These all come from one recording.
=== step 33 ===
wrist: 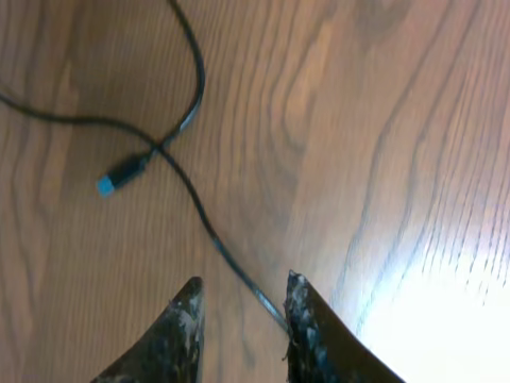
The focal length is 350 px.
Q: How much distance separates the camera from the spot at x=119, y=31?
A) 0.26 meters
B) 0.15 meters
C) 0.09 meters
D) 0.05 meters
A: A) 0.26 meters
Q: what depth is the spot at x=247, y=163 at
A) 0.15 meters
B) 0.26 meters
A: B) 0.26 meters
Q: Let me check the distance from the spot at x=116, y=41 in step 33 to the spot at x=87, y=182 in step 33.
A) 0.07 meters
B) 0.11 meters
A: B) 0.11 meters
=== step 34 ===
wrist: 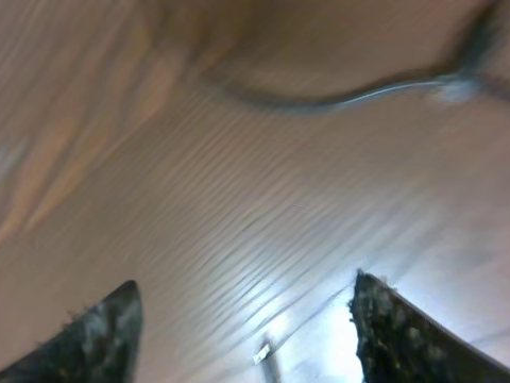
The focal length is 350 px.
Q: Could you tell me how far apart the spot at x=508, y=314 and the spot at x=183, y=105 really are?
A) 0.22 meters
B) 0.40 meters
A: A) 0.22 meters
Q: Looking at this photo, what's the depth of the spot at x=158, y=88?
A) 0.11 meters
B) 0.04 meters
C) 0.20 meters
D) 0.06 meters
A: C) 0.20 meters
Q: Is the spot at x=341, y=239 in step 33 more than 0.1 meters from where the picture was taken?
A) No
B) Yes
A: B) Yes
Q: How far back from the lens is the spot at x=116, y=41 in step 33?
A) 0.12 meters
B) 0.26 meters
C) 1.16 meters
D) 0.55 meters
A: B) 0.26 meters
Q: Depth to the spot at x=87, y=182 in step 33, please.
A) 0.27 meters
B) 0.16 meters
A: A) 0.27 meters
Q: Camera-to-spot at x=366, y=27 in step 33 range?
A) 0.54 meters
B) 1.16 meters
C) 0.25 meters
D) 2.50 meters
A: C) 0.25 meters
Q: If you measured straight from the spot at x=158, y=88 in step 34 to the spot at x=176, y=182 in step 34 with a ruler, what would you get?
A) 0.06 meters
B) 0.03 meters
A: A) 0.06 meters
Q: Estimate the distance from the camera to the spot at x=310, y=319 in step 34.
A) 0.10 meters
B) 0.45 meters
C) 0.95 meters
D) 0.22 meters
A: D) 0.22 meters
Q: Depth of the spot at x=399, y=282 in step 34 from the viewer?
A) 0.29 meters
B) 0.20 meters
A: B) 0.20 meters
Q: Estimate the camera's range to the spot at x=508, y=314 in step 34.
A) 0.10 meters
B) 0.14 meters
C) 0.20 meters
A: C) 0.20 meters
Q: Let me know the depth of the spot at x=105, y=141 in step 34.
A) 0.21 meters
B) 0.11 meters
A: A) 0.21 meters
